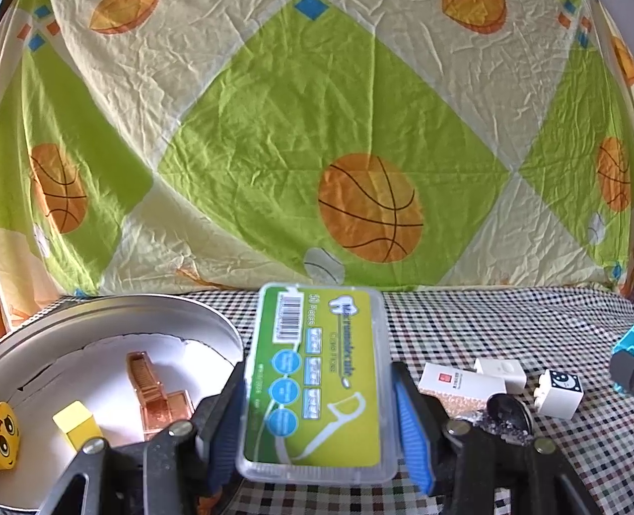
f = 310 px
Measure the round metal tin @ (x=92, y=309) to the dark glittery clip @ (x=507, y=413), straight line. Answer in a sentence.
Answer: Taking depth into account, the round metal tin @ (x=92, y=309) and the dark glittery clip @ (x=507, y=413) are 397 millimetres apart.
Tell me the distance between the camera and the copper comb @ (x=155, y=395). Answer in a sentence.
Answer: The distance between the camera and the copper comb @ (x=155, y=395) comes out to 187 millimetres.
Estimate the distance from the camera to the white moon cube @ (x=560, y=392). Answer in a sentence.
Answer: The photo places the white moon cube @ (x=560, y=392) at a depth of 181 millimetres.
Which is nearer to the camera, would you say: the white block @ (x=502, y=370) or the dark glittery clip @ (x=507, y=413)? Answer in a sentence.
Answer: Of the white block @ (x=502, y=370) and the dark glittery clip @ (x=507, y=413), the one in front from the camera's view is the dark glittery clip.
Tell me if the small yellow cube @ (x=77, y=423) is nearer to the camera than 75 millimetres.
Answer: Nope
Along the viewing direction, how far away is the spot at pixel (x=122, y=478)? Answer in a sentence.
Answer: In camera coordinates, the spot at pixel (x=122, y=478) has a depth of 55 millimetres.
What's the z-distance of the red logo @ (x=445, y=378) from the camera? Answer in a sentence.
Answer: In this image, the depth of the red logo @ (x=445, y=378) is roughly 224 millimetres.
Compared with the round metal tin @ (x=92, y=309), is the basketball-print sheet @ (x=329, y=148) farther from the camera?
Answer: Yep
